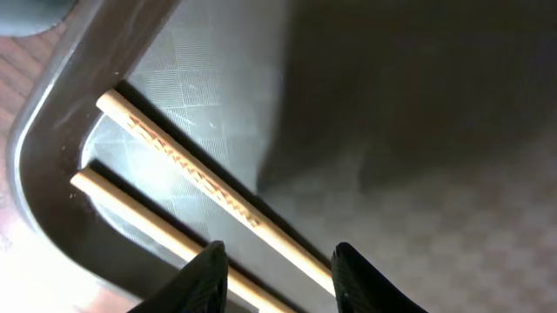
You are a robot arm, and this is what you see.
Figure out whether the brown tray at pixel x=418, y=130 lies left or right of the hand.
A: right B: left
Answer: A
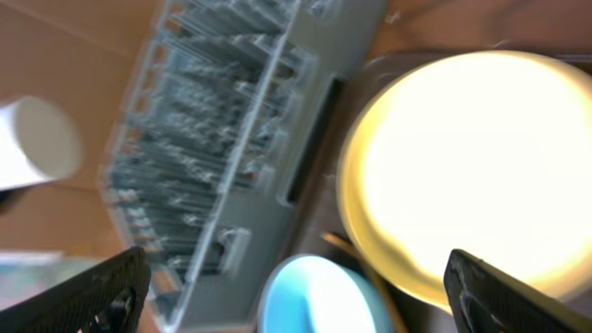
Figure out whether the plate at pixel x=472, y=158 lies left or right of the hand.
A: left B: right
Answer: B
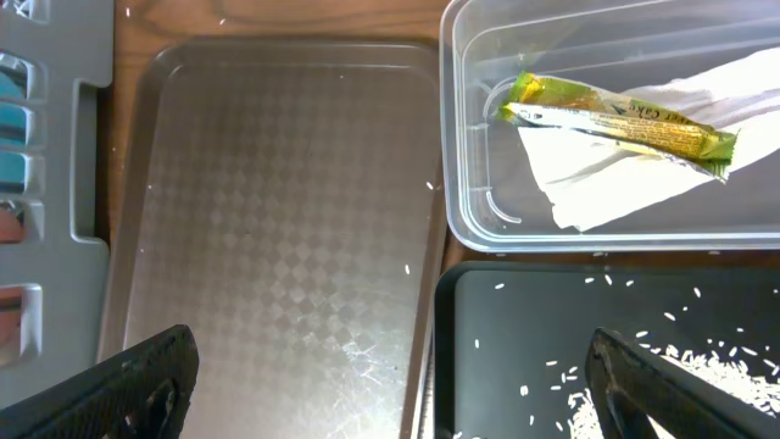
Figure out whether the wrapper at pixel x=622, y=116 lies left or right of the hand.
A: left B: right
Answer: B
